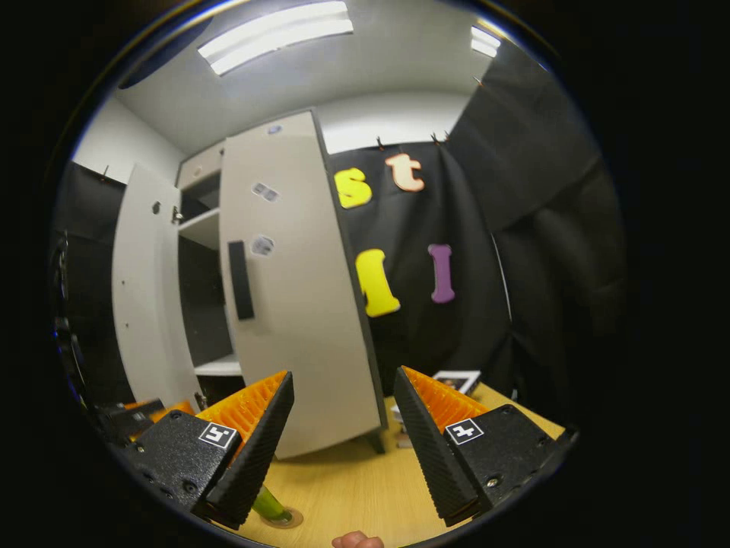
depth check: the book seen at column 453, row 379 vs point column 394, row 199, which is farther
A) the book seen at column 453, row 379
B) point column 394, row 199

B) point column 394, row 199

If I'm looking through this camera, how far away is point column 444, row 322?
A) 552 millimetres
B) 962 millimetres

B) 962 millimetres

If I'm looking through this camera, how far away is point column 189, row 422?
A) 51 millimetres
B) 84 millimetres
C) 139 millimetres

A) 51 millimetres

